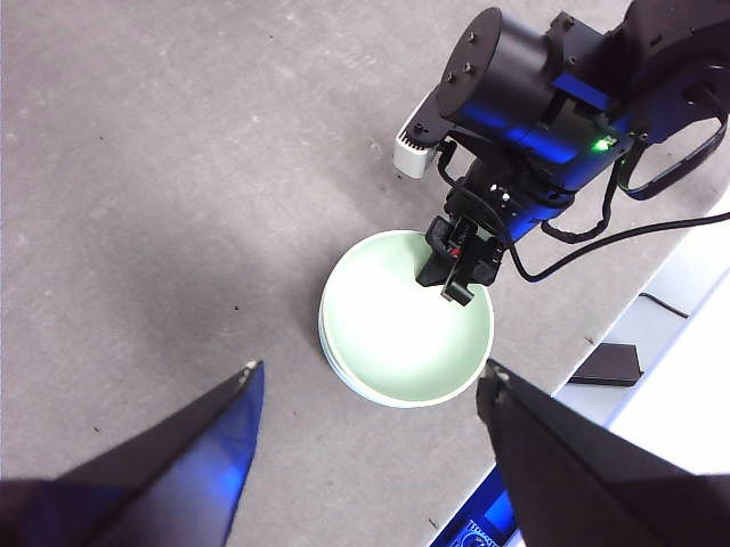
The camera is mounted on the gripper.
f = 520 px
(1) What does the green bowl measure across?
A. 5 centimeters
B. 15 centimeters
C. 8 centimeters
D. 26 centimeters
Solution: B. 15 centimeters
